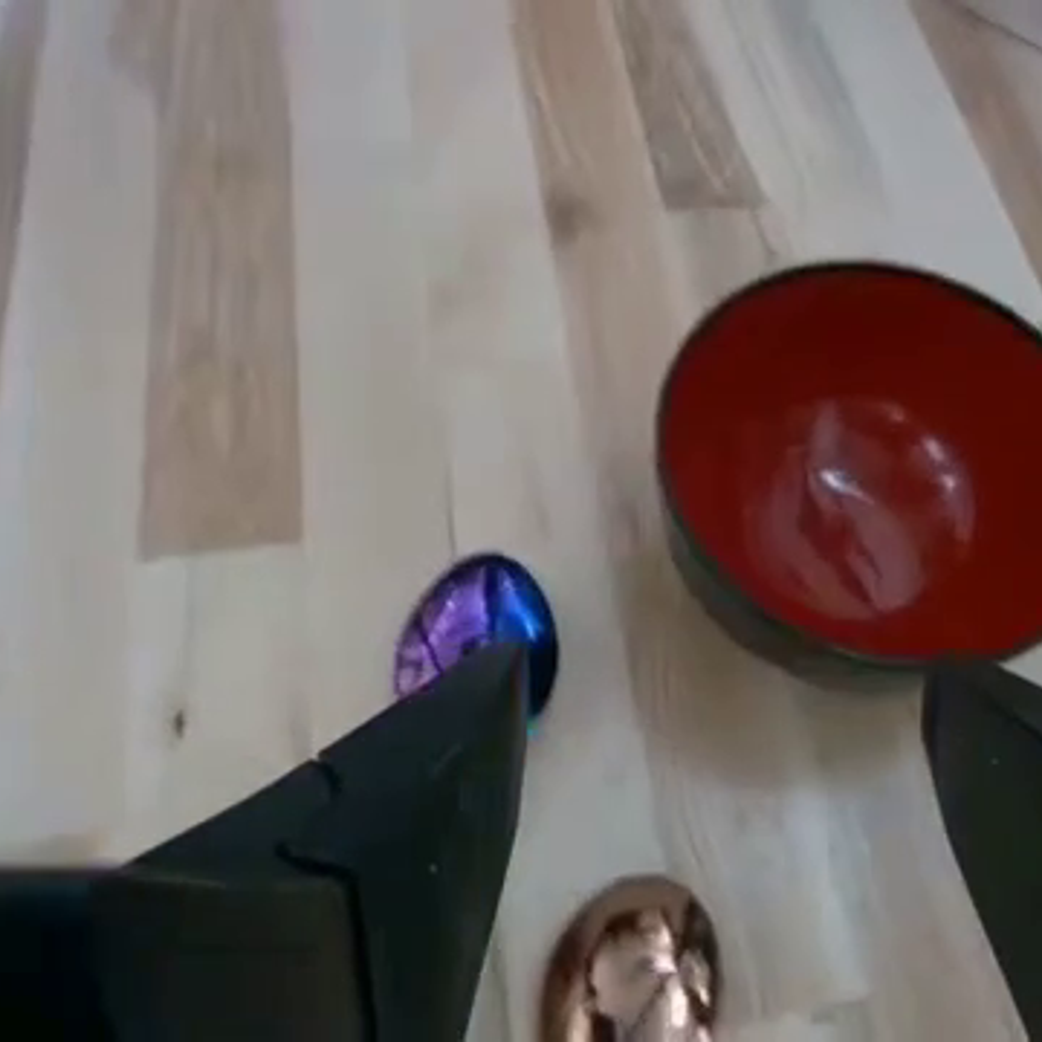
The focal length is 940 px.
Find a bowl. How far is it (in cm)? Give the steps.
Location: (890, 479)
Opposite edges: (890, 264), (890, 664)
Apparent span = 664 - 264 = 400 px
True span ≈ 10.5 cm
Distance = focal length * true span / apparent span = 940 * 10.5 / 400 = 24.7 cm
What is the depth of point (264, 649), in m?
0.259
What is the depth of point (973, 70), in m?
0.395
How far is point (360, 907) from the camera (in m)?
0.058
